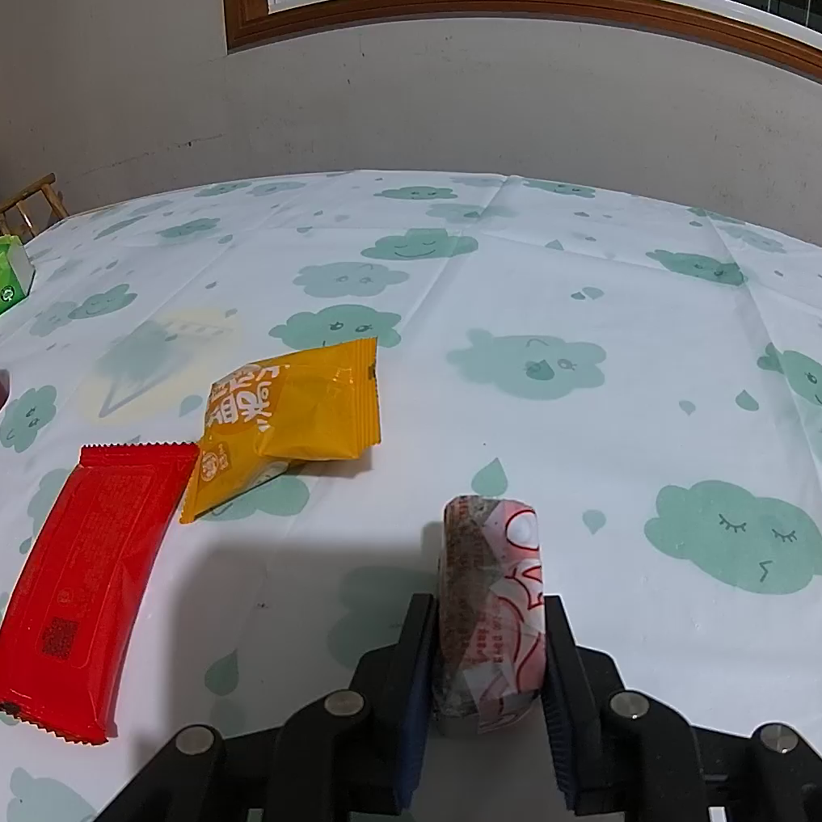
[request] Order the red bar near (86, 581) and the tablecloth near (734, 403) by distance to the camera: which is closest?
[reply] Closer: the red bar
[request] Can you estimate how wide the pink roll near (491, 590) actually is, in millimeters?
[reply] roughly 22 mm
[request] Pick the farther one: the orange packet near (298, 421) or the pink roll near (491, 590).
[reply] the orange packet
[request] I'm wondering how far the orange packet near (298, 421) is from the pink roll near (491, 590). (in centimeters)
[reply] Roughly 8.4 cm.
